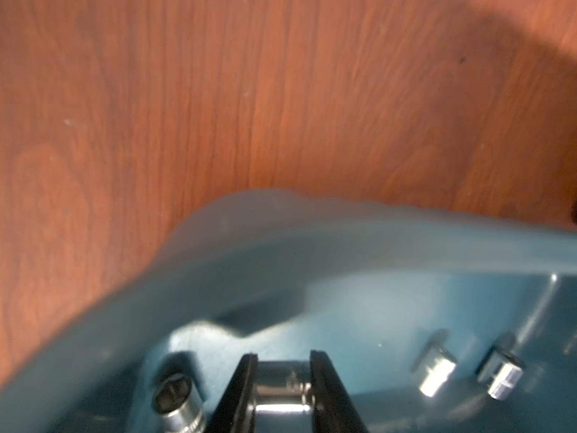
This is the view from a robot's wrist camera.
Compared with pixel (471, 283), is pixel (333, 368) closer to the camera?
Yes.
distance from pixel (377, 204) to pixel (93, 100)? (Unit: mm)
102 millimetres or so.
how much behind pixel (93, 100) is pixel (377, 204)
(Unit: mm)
That's about 32 millimetres.
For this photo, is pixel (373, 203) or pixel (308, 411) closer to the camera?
Pretty sure it's pixel (308, 411).
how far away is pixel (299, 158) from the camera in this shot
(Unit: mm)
Depth: 89 millimetres.
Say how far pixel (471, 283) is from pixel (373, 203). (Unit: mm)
Looks like 85 millimetres.
